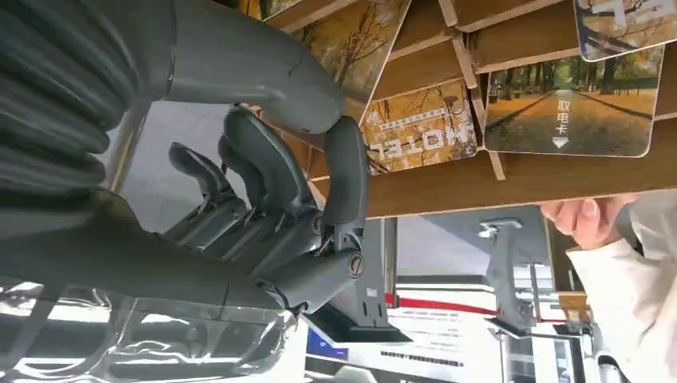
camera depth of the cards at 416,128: 16 cm
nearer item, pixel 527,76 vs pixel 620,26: pixel 620,26
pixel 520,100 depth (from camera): 14 cm
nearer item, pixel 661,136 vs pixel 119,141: pixel 661,136
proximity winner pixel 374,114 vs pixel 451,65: pixel 451,65
